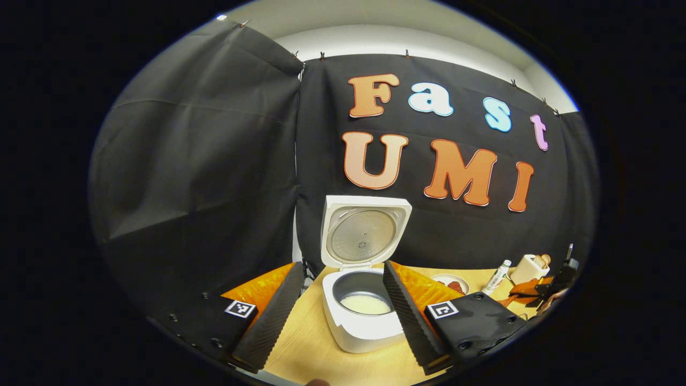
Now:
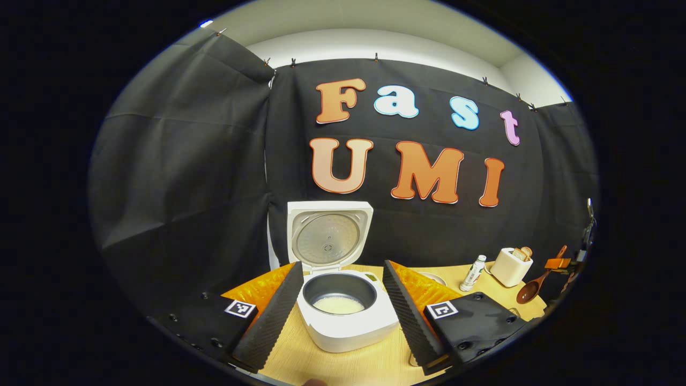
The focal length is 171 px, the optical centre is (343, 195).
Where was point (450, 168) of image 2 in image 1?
[483, 169]
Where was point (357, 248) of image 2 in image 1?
[390, 246]
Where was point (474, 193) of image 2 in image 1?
[504, 197]
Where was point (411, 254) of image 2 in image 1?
[440, 256]
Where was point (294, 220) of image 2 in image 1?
[332, 214]
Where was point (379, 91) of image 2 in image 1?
[413, 87]
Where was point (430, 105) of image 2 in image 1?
[464, 105]
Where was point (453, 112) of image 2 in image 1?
[487, 113]
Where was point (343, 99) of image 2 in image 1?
[376, 94]
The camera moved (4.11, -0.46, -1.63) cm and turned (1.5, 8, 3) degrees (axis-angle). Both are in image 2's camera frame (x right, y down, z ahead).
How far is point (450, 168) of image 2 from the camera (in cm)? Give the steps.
Same point in image 1: (483, 169)
Lens distortion: too large to triangulate
Depth ≈ 72.2 cm
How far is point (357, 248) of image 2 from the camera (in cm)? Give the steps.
Same point in image 1: (390, 246)
Lens distortion: too large to triangulate
Depth ≈ 50.1 cm
